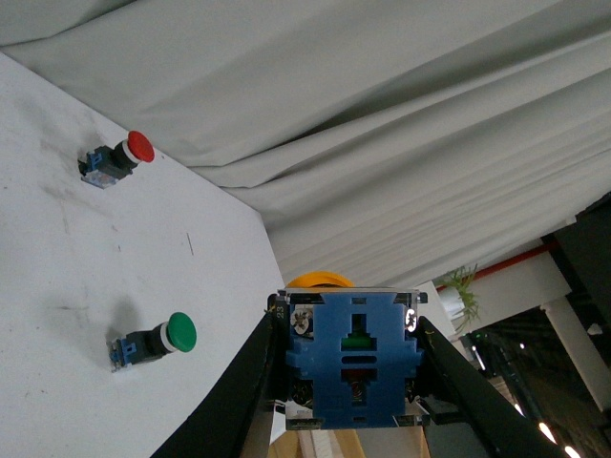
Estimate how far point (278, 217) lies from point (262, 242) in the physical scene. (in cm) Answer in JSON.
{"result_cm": 11.0}
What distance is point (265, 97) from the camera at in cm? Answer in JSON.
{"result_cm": 55.3}
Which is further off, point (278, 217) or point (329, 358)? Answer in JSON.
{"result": "point (278, 217)"}
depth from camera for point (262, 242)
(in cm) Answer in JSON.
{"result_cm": 89.7}
